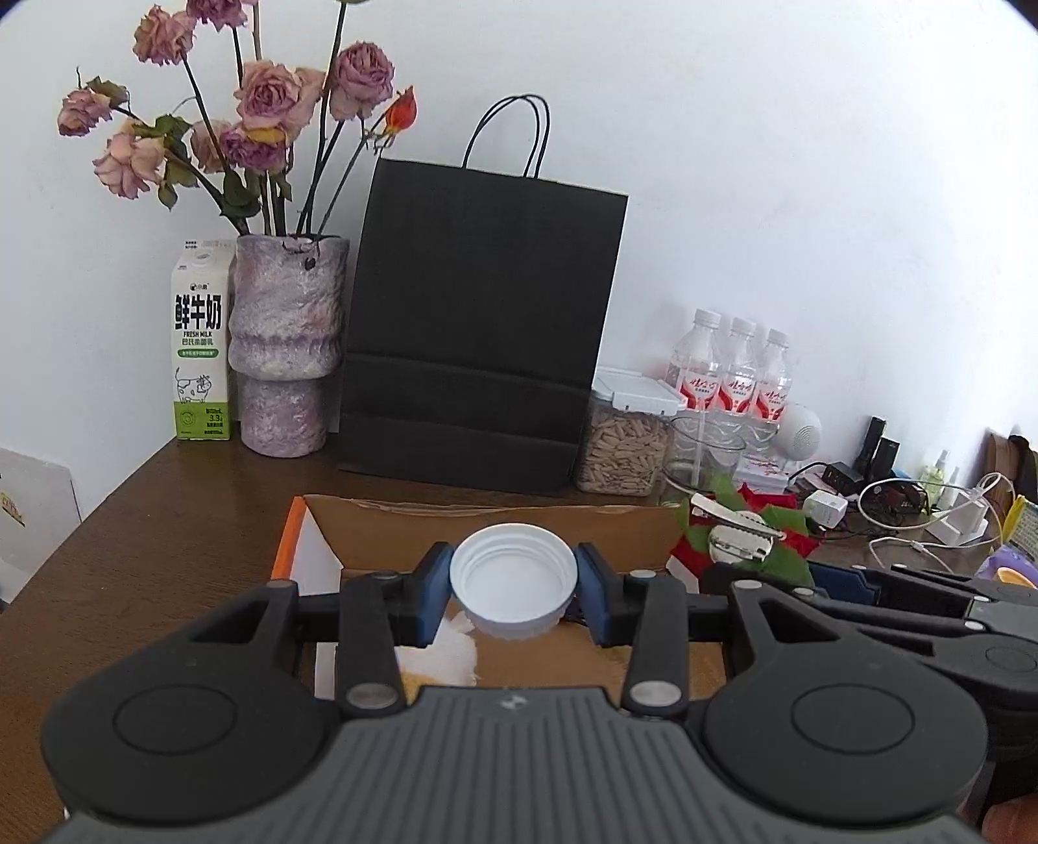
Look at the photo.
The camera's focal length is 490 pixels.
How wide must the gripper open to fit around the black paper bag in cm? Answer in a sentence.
It's about 25.1 cm across.
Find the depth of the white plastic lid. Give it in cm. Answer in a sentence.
The white plastic lid sits about 13.8 cm away.
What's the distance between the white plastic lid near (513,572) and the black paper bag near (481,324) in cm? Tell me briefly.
About 36.2 cm, straight-line.
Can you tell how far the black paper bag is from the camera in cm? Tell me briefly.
46.7 cm or so.
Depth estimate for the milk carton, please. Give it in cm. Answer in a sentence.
I'd estimate 45.4 cm.
